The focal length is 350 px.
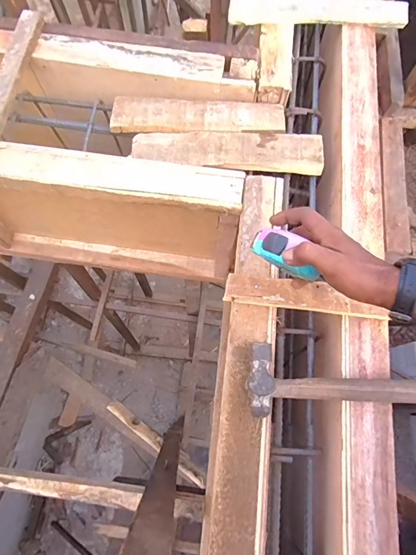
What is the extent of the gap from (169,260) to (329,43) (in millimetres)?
606

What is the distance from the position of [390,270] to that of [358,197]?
0.894ft

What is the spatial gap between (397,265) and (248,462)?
0.307 meters

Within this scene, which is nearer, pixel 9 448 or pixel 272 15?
pixel 272 15

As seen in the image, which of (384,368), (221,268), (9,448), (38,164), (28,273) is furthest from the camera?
(28,273)

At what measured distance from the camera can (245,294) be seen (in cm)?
51.1

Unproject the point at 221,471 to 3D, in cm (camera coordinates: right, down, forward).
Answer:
(1.8, 25.3, 45.5)

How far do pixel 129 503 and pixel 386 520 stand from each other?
513 mm

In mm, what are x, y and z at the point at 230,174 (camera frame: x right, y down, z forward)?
(40, -181, 614)

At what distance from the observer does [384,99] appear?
1105 mm

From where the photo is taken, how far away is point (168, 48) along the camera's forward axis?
67.5 centimetres

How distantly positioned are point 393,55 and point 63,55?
101.8 centimetres

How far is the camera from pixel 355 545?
42.7cm

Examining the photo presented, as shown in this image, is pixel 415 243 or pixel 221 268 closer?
pixel 221 268

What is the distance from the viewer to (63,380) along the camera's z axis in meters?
1.792

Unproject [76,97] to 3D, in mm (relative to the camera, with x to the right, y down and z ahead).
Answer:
(-278, -380, 738)

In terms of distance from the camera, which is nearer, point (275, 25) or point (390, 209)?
point (275, 25)

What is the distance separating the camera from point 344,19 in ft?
2.333

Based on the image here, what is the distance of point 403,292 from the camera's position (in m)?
0.341

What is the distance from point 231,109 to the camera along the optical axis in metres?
0.672

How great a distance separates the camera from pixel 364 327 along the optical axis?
0.510 meters

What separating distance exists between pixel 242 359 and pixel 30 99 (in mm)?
671

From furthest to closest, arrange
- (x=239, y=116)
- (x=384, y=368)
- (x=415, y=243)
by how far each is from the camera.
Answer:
(x=415, y=243) > (x=239, y=116) > (x=384, y=368)
